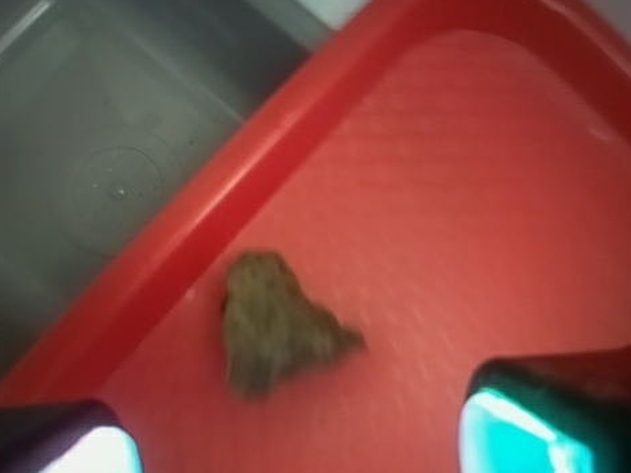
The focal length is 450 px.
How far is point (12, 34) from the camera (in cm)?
15.9
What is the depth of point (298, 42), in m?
0.155
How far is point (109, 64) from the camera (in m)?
0.162
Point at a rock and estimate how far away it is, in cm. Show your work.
Location: (273, 325)
Edge pixels: (246, 250), (301, 371)
Size in pixels = √((301 − 246)² + (371 − 250)²) = 133 px
Real size ≈ 3.3 cm
Distance = focal length × real size / size in pixels = 450 × 3.3 / 133 = 11.2 cm
